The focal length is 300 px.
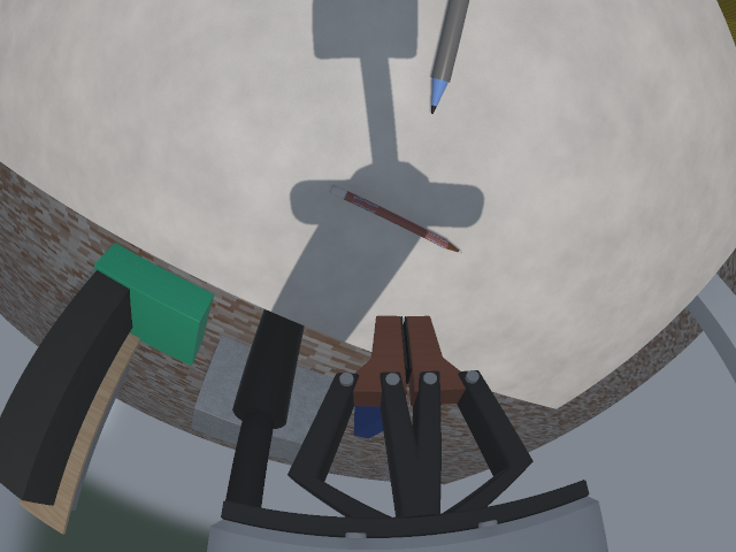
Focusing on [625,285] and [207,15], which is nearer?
[207,15]

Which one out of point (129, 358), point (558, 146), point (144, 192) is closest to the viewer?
point (558, 146)

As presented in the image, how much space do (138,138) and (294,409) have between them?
1.775 m

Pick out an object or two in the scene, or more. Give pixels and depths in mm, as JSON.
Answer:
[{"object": "marker", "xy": [447, 48], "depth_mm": 132}, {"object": "pencil", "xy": [391, 217], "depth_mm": 210}]

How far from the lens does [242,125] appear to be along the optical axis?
0.563ft

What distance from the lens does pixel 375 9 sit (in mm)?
126

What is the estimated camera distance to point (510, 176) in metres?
0.193

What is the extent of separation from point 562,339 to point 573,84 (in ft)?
0.974

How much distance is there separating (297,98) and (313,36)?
0.043m

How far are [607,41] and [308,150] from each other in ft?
0.790

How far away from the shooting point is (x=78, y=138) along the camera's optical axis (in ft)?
0.508

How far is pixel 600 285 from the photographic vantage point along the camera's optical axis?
0.852 feet

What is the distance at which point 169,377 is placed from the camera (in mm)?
2180

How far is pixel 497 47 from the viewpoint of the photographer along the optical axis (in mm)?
136

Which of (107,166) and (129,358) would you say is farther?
(129,358)

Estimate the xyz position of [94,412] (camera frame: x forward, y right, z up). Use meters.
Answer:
(1.002, -1.491, -0.744)

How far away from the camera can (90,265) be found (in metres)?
1.372

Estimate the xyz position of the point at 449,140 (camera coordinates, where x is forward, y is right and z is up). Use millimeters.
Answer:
(180, 54, 91)
